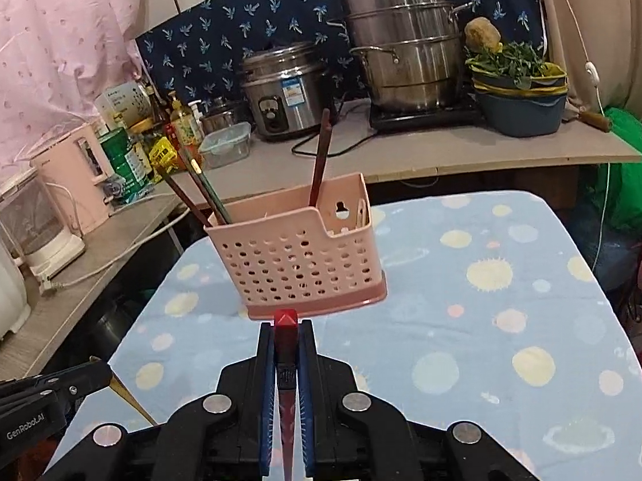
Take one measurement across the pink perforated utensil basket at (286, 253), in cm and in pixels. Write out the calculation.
Actual span ≈ 17.9 cm
Opposite edges: (227, 270), (373, 235)
Span in pixels = √((373 - 227)² + (270 - 235)²) = 150 px
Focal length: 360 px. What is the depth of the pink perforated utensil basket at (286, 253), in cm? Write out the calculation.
Distance from the camera = focal length · actual span / span in pixels = 360 · 17.9 / 150 = 43.0 cm
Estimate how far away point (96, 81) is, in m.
1.025
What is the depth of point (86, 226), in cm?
77.3
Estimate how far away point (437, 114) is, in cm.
73.4
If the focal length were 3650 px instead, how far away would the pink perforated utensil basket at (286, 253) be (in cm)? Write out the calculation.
Distance from the camera = focal length · actual span / span in pixels = 3650 · 17.9 / 150 = 435.6 cm
